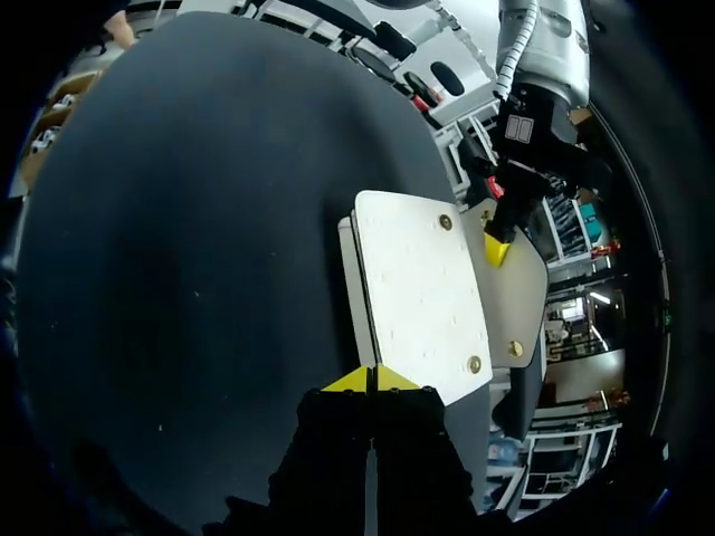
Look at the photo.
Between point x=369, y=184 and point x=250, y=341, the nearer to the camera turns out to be point x=250, y=341.
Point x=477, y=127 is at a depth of 262.4 cm.
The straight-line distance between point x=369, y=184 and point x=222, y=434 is 31.0 cm.
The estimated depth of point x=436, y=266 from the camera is 21.0 cm.
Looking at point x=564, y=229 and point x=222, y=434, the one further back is point x=564, y=229.
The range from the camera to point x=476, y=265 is 26.2 cm.
